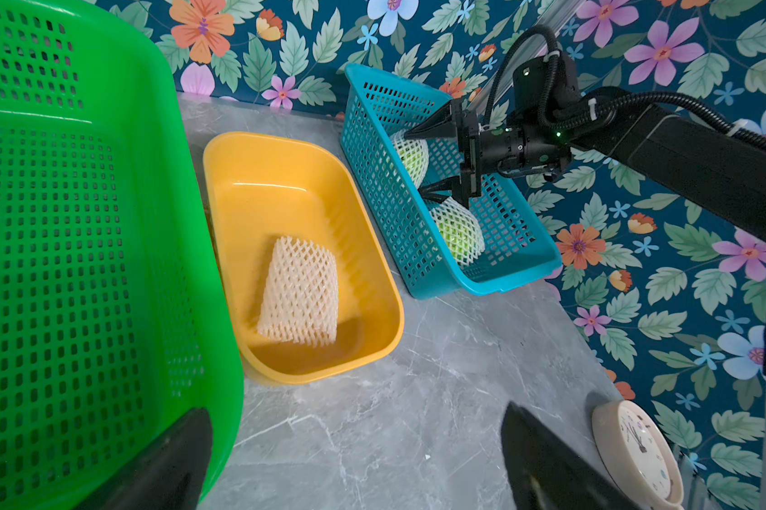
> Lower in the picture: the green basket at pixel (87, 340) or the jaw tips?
The jaw tips.
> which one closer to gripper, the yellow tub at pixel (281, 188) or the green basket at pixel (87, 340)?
The green basket.
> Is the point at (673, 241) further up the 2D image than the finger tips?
Yes.
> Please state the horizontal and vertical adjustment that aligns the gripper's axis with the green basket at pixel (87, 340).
Left by 199 mm and down by 66 mm.
